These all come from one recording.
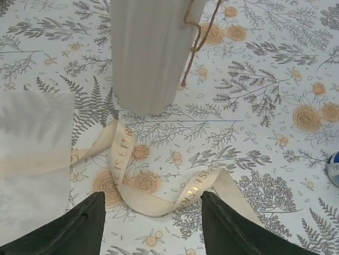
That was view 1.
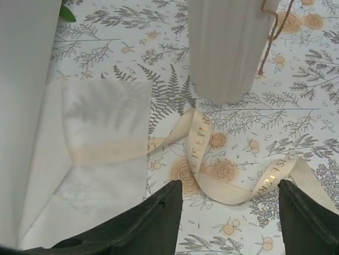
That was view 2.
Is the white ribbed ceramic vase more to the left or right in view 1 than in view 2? left
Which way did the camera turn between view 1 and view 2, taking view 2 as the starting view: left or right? right
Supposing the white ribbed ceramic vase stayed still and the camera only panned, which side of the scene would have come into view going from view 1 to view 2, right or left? left
